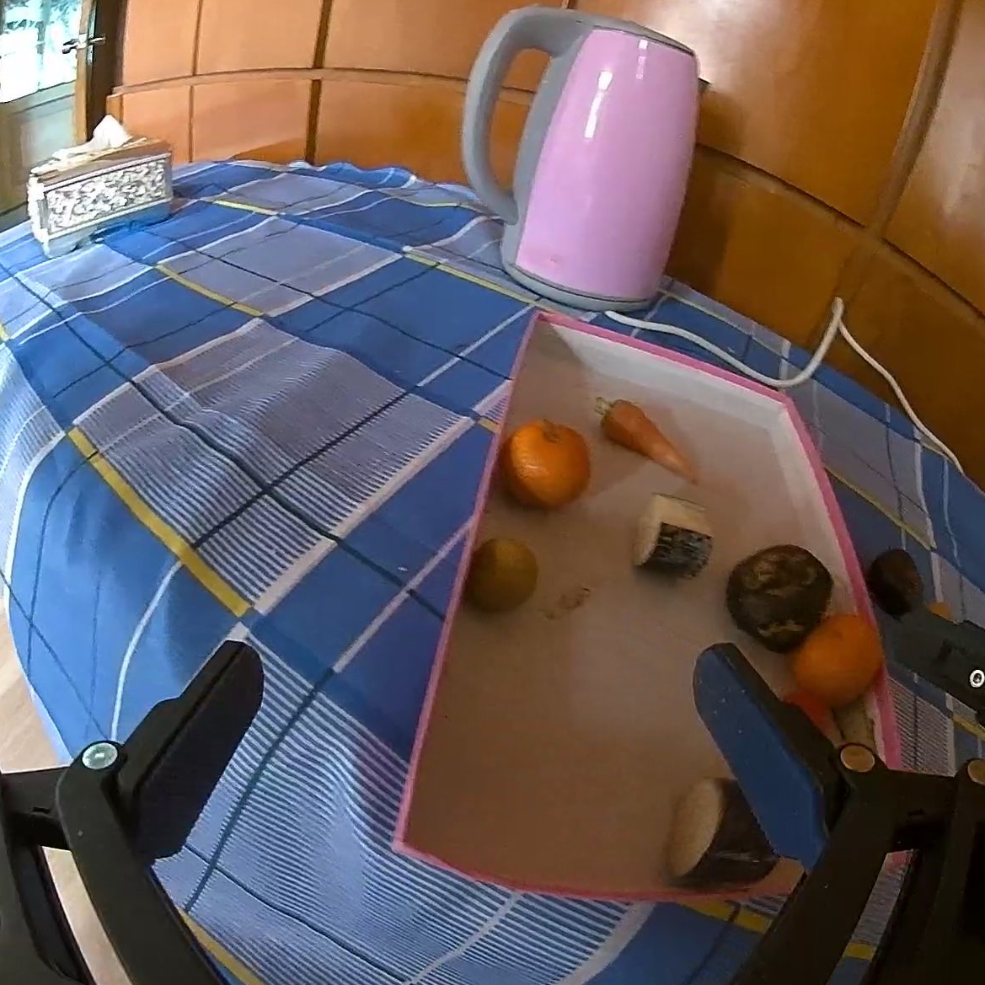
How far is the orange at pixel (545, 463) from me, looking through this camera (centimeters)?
approx. 20.8 cm
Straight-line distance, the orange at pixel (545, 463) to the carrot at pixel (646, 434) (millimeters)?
approx. 85 mm
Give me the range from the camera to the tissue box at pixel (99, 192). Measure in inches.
approx. 14.5 in
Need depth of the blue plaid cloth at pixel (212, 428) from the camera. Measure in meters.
approx. 0.230 m
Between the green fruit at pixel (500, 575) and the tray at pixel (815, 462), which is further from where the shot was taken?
the tray
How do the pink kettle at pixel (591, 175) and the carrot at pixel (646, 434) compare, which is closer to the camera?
the carrot
